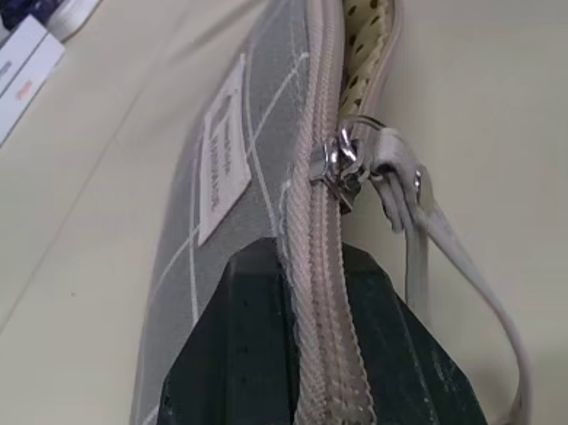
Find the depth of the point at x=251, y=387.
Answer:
Around 62 mm.
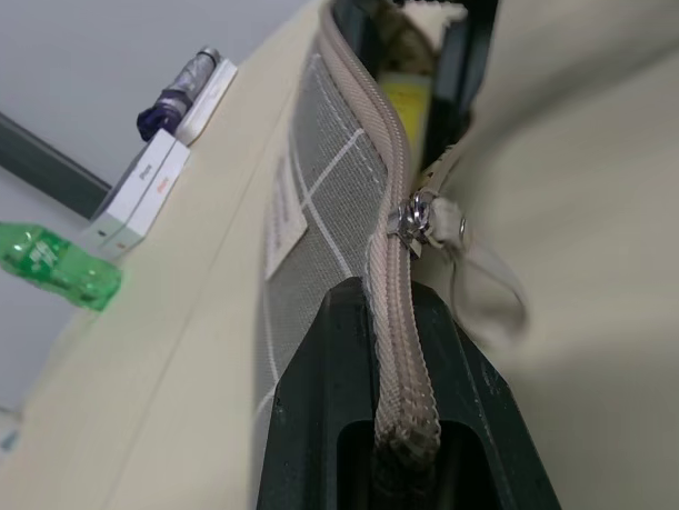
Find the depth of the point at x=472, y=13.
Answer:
Around 129 mm.
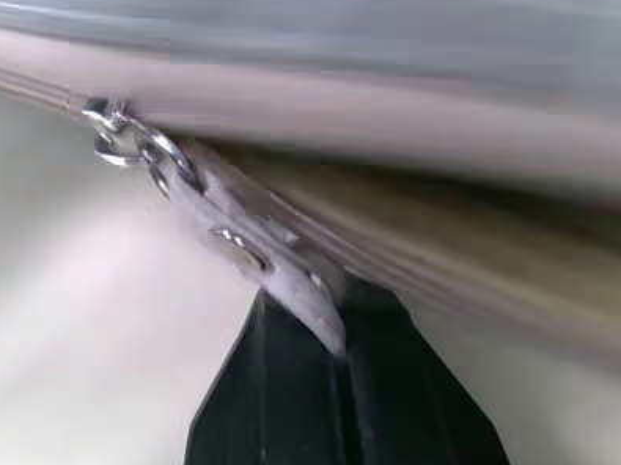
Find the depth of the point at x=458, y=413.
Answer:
Around 65 mm.
